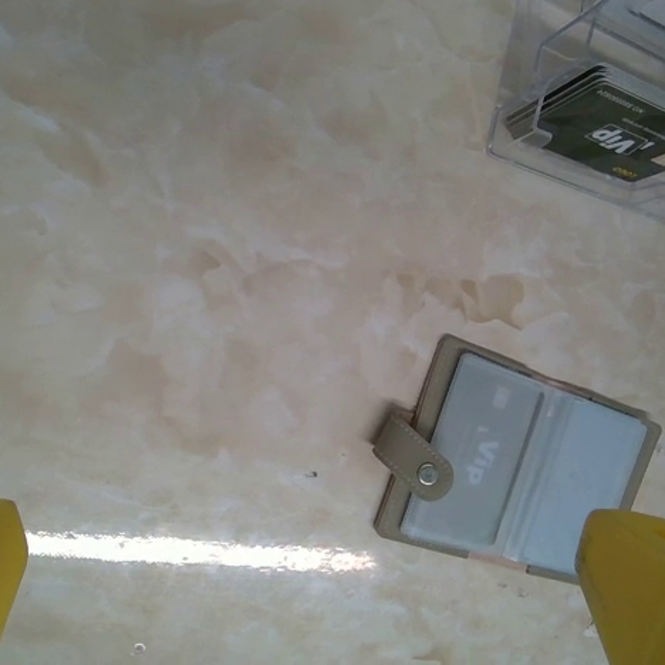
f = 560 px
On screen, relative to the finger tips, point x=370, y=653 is lower.
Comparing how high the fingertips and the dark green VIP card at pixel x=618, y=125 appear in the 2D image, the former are lower.
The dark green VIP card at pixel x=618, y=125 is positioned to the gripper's right.
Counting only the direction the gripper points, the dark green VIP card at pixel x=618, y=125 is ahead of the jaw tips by 20.3cm.
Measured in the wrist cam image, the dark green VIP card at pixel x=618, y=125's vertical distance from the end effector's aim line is 4.4cm up.
